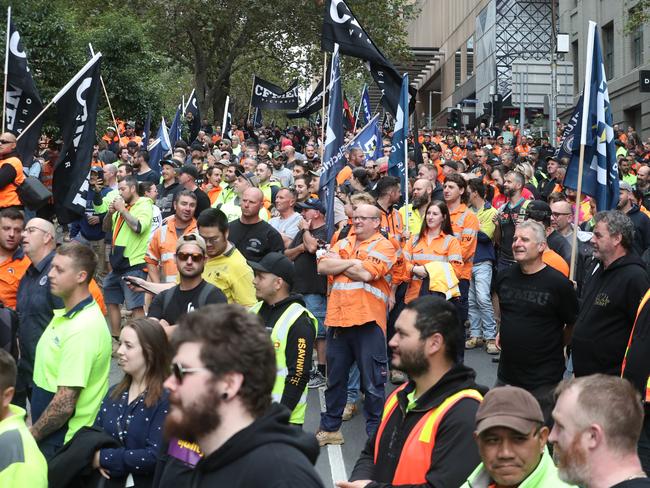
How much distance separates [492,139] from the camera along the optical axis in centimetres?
3086

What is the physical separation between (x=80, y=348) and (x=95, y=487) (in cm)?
84

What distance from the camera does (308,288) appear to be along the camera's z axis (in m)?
10.0

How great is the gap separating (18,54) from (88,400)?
7751mm

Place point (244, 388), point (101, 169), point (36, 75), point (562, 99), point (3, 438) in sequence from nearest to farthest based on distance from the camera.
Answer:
point (244, 388), point (3, 438), point (101, 169), point (36, 75), point (562, 99)

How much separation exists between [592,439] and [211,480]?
120cm

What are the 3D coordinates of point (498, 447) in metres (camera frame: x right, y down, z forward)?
(0.62, 0.73, 3.79)

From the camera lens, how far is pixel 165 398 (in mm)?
4973

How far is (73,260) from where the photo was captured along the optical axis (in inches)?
232

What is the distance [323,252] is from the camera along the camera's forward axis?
27.2 ft

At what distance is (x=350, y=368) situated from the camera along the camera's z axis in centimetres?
873

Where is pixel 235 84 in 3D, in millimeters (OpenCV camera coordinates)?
(-6049, -10779, 71188)

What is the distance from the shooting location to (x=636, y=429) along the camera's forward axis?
336 cm

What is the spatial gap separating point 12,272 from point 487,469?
16.3 ft

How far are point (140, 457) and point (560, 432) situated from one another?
7.17 ft

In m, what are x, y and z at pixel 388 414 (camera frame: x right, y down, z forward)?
(0.27, 0.73, 4.52)

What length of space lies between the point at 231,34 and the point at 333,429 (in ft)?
120

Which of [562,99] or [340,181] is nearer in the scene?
[340,181]

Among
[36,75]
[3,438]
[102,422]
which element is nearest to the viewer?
[3,438]

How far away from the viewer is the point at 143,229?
11031 millimetres

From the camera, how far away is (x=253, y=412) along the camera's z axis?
3.01m

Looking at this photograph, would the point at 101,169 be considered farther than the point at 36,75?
No

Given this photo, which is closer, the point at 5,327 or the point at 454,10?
the point at 5,327
